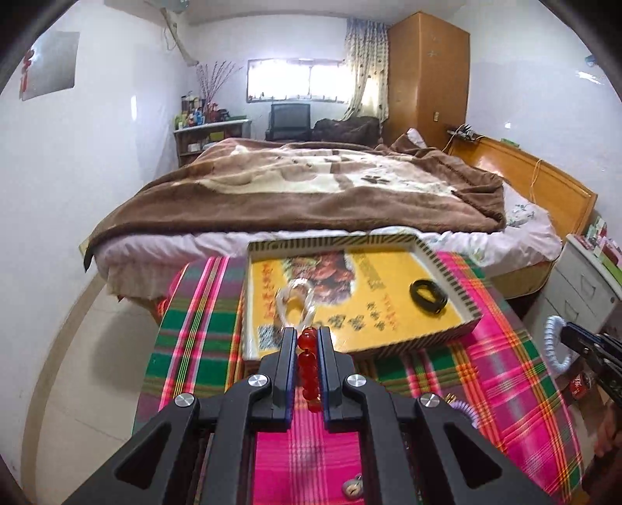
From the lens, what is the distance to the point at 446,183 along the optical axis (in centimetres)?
116.8

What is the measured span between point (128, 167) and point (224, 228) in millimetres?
1421

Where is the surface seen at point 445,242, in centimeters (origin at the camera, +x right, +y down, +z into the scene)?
(39.2, -8.4, 60.0)

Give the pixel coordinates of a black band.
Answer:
(427, 295)

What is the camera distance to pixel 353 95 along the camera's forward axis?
206.5cm

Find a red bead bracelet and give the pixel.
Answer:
(308, 369)

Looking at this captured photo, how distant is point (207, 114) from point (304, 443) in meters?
2.811

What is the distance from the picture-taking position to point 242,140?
157.3 cm

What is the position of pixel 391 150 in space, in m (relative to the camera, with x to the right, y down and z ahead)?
(0.711, -1.040, 1.763)

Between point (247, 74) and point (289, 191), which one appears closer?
point (289, 191)

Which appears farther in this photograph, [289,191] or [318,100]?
[318,100]

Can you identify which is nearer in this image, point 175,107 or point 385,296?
point 385,296

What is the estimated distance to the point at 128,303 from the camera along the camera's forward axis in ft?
3.173

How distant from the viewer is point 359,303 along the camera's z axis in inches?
13.35

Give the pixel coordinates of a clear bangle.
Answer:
(295, 307)

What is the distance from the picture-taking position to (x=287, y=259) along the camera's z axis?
0.421 meters

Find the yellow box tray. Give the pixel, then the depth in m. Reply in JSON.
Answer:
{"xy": [458, 330], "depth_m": 0.273}

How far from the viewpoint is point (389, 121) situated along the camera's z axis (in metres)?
2.113

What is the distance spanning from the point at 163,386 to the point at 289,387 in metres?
0.238

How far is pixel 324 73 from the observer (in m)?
1.997

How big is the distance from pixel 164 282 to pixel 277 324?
400 mm

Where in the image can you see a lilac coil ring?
[462, 410]
